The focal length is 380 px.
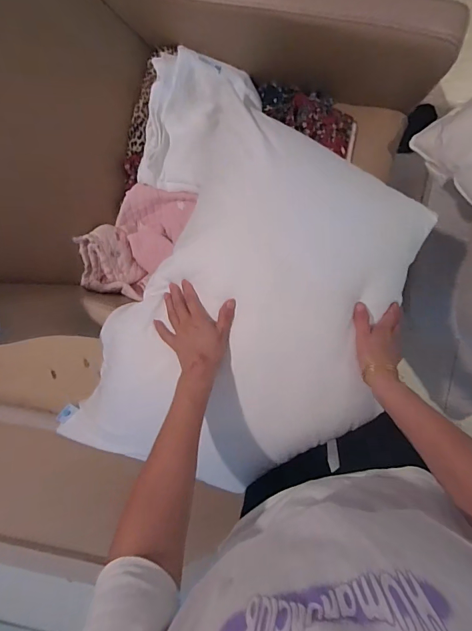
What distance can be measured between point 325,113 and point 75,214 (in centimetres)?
50.3

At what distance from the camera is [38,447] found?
1307mm

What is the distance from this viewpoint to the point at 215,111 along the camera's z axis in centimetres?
71.0

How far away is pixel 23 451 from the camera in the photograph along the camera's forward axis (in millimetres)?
1278

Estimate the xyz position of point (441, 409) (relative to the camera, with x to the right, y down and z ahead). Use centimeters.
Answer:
(65.6, 29.7, 122.2)

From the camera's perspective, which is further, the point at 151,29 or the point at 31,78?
the point at 151,29

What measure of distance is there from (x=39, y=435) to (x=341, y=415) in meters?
1.166

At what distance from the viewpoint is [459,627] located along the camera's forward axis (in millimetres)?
207

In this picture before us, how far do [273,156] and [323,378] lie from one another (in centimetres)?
33.9

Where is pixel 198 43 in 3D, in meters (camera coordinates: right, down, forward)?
(-0.071, -0.511, 0.695)

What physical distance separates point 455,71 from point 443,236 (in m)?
0.526

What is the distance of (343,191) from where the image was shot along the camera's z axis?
22.50 inches

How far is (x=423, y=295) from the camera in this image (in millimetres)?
1202

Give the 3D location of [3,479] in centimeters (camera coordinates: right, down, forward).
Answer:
(-71.2, 49.6, 118.5)

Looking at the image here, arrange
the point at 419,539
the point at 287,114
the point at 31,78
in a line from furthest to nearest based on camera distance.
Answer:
the point at 287,114, the point at 31,78, the point at 419,539

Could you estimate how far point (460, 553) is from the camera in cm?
28.1

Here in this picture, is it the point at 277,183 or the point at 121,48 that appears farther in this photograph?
the point at 121,48

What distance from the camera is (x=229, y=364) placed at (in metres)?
0.524

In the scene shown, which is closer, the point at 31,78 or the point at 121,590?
the point at 121,590

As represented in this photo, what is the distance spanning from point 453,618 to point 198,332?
0.367 meters

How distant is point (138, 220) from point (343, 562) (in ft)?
2.212

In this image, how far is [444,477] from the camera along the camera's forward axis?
0.392 meters

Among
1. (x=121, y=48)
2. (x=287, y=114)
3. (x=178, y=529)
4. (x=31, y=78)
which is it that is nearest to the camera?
(x=178, y=529)
